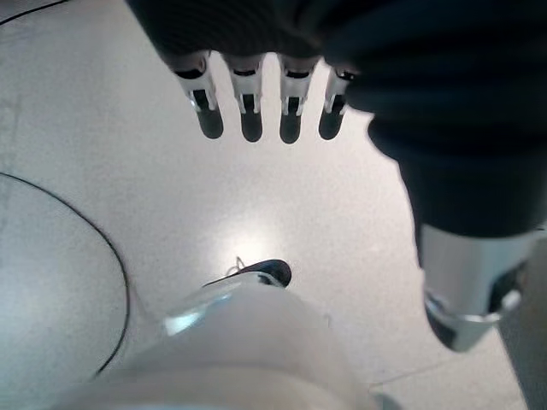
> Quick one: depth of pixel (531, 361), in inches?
17.6 in.
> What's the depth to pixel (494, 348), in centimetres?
44.9 cm.
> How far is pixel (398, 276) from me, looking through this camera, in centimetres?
47.4 cm.
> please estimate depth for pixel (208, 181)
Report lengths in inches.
20.0 in.
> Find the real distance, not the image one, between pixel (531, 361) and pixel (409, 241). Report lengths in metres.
0.275 m.
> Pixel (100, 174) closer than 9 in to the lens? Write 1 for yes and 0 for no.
0
